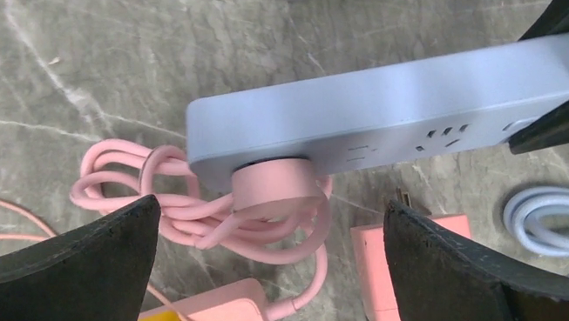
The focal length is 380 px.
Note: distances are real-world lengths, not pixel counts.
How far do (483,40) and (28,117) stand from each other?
12.91 inches

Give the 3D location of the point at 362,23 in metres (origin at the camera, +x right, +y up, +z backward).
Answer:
(0.054, 0.096, -0.262)

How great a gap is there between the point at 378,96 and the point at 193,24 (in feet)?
0.591

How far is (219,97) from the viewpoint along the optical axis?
0.139 m

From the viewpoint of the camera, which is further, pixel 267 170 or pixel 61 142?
pixel 61 142

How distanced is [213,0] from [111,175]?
0.140 m

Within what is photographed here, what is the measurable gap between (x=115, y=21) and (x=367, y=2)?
179 mm

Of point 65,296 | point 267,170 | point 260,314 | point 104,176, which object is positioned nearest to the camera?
point 65,296

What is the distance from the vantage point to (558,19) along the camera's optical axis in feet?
0.455

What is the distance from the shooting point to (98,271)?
0.328ft

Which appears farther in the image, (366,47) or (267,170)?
(366,47)

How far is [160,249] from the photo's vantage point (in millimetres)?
268

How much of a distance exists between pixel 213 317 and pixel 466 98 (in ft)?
0.571

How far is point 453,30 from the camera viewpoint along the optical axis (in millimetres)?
259

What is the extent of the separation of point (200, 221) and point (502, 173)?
0.205 meters

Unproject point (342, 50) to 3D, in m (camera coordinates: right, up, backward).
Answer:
(0.041, 0.076, -0.262)

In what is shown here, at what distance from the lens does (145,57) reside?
0.879 feet

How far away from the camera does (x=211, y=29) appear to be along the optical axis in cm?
26.6

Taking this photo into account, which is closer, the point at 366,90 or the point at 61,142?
the point at 366,90

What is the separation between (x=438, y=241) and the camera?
0.321 ft

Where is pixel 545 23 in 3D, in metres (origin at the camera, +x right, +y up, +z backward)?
(0.101, 0.053, -0.143)

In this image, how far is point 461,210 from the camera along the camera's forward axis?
10.20 inches

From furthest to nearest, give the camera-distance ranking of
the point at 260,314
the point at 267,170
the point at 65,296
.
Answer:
1. the point at 260,314
2. the point at 267,170
3. the point at 65,296
